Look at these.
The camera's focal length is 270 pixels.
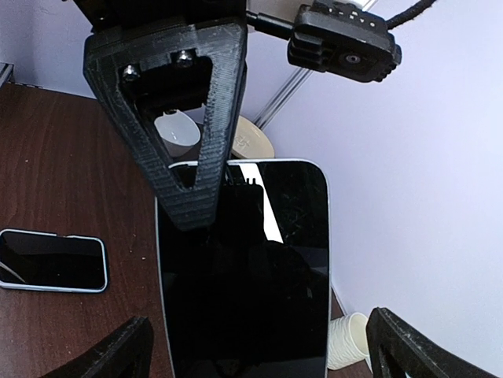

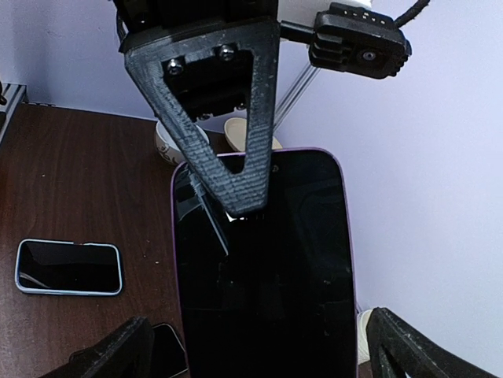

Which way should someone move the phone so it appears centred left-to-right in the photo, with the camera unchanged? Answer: Right.
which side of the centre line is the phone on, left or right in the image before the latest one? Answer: Left.
